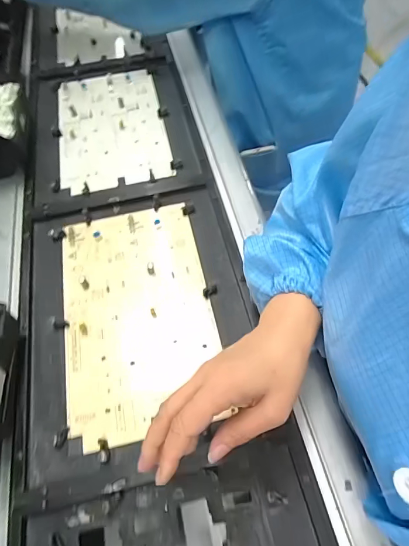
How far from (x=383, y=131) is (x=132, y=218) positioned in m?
0.345

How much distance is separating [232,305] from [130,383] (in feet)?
0.471

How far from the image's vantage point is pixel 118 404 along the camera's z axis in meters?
0.365

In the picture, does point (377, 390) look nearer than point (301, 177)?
Yes

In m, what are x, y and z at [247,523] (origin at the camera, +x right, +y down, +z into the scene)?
(0.038, 0.224, 0.310)

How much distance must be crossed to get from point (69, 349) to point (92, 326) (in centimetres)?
3.5

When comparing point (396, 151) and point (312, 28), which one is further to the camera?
point (312, 28)

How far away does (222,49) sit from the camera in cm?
65.5

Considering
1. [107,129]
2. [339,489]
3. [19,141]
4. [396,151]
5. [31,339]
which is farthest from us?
[107,129]

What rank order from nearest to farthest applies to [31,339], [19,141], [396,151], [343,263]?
1. [396,151]
2. [343,263]
3. [31,339]
4. [19,141]

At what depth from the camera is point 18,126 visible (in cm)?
49.6

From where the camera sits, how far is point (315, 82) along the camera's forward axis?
28.57 inches

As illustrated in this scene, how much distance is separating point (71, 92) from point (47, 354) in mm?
479

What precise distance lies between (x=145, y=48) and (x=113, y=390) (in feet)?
2.155

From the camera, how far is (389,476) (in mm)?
214

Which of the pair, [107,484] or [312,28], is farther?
[312,28]

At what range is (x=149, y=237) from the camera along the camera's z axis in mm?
473

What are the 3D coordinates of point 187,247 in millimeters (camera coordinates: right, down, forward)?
(-23, -33, 462)

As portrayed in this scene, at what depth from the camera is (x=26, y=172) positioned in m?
0.509

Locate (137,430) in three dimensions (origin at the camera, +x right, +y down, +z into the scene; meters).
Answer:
(-0.067, 0.159, 0.352)

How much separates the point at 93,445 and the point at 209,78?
662 millimetres

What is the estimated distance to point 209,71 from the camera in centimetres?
68.2

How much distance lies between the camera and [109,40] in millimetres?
736
